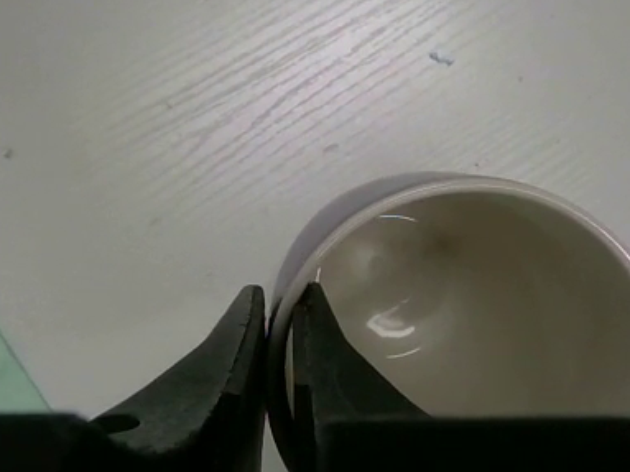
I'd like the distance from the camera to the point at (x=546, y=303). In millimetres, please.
180 mm
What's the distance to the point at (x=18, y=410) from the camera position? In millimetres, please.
240 mm
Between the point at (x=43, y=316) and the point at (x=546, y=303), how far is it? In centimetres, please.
17.5 cm
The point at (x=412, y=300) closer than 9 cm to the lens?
no
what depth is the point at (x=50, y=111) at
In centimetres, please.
23.6 cm
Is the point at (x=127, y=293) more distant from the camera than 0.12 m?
yes
